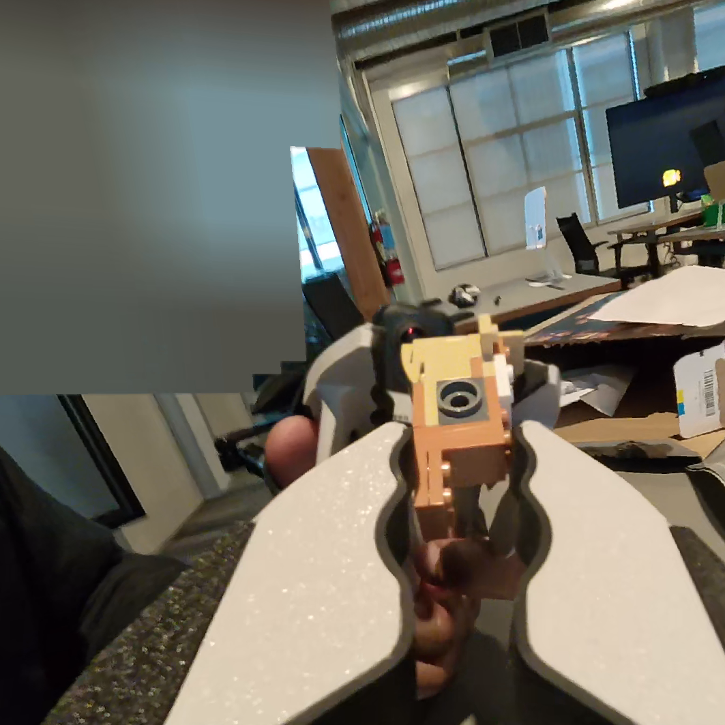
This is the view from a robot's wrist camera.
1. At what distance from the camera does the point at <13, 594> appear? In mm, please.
Its depth is about 276 mm.
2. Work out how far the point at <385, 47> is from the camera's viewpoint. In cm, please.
Maybe 536.2 cm.
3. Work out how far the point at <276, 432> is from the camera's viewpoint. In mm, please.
The depth is 205 mm.
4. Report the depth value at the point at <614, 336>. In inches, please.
Roughly 18.2 in.
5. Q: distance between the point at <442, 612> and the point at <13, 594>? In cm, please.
roughly 20.6 cm
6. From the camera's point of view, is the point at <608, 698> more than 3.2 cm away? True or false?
True
